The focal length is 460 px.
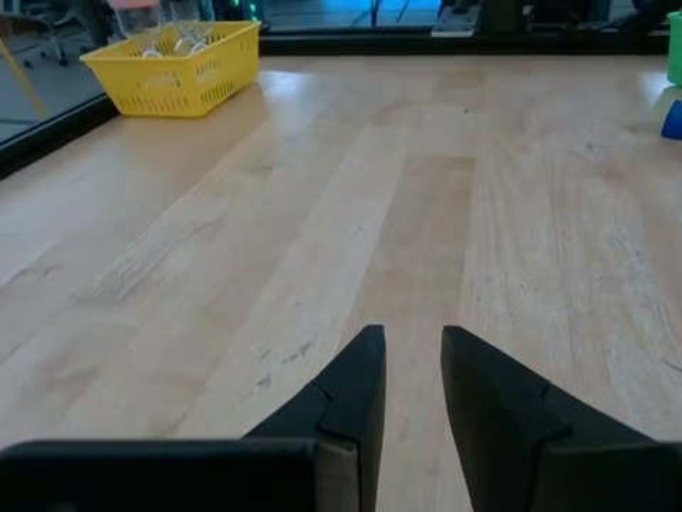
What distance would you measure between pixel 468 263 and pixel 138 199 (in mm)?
222

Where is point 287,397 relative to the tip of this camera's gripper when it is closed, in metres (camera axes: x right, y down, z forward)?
(-0.036, 0.033, 0.066)

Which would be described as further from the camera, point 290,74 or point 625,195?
point 290,74

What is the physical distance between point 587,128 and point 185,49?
1.281ft

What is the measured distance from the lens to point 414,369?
17.9 centimetres

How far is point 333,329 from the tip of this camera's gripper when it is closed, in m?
0.10

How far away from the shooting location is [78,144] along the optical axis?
16.14 inches

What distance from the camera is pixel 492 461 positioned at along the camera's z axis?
0.237ft

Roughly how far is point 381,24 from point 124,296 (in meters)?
0.53

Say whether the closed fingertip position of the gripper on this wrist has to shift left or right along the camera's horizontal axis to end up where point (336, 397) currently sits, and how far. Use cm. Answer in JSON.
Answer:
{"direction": "left", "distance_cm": 1.7}

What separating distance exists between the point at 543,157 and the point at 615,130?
0.08m

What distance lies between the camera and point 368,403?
68 mm

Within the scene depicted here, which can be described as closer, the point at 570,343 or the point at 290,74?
the point at 570,343

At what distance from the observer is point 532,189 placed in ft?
0.92

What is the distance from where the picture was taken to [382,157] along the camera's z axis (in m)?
0.34

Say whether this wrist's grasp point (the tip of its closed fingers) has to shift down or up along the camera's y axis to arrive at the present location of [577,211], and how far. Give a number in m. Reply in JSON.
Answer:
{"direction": "up", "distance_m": 0.046}

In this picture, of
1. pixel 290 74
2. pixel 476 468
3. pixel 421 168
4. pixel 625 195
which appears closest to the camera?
pixel 476 468

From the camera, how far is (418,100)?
42.7cm

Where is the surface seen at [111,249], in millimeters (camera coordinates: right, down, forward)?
(-131, -4, 270)

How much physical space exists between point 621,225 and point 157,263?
253 millimetres

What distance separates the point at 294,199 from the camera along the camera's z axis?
298 millimetres

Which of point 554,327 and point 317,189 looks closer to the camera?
point 554,327

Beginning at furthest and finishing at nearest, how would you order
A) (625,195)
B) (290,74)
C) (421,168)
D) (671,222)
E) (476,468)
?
1. (290,74)
2. (421,168)
3. (625,195)
4. (671,222)
5. (476,468)

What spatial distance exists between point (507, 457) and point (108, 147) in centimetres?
41.7

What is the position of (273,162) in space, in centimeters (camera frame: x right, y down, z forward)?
(-4.9, -6.9, 34.5)

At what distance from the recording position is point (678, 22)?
37.7cm

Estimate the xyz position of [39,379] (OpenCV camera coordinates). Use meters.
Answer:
(-0.124, 0.051, 0.195)
